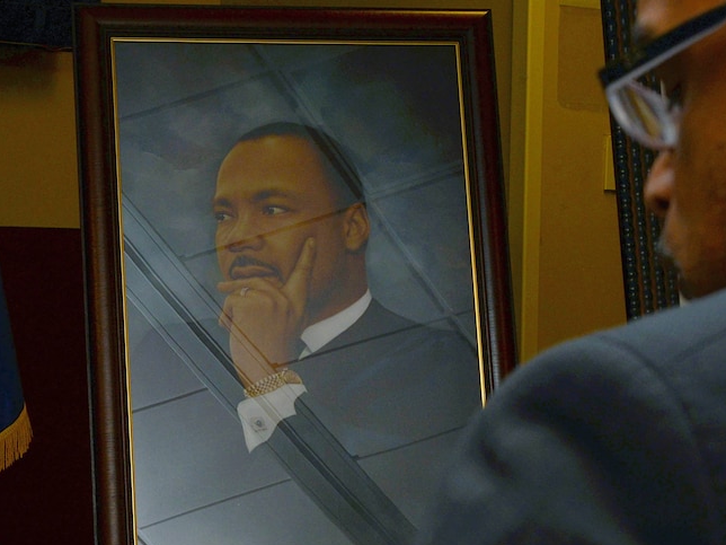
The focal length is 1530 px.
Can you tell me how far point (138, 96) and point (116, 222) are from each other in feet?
0.69

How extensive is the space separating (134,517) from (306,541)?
0.25m

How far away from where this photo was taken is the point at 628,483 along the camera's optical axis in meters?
0.54

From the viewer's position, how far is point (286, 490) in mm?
2219

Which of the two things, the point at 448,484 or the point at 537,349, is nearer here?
the point at 448,484

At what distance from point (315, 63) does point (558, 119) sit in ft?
2.52

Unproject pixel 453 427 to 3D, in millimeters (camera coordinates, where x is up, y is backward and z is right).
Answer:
(-235, -2325, 138)

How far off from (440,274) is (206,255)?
1.22 ft

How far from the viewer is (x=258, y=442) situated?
223 cm

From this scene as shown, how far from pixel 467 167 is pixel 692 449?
1936 millimetres

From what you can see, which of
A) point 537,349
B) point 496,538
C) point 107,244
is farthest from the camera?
point 537,349

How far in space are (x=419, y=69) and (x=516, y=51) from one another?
0.64 metres

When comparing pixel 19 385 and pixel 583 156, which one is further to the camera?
pixel 583 156

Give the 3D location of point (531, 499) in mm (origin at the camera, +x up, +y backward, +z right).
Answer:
(-82, -552, 61)

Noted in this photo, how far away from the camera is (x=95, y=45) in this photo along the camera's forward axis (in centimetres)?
232

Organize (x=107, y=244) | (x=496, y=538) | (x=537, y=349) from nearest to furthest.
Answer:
(x=496, y=538) < (x=107, y=244) < (x=537, y=349)

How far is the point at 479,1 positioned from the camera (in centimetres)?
317

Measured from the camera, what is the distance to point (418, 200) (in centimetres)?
241

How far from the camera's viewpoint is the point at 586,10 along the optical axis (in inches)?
121

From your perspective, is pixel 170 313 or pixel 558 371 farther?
pixel 170 313

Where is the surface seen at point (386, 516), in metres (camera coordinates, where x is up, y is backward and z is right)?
(-0.36, -2.25, 0.03)

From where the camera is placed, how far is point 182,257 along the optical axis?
2.27m

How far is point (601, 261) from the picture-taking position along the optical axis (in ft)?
10.1
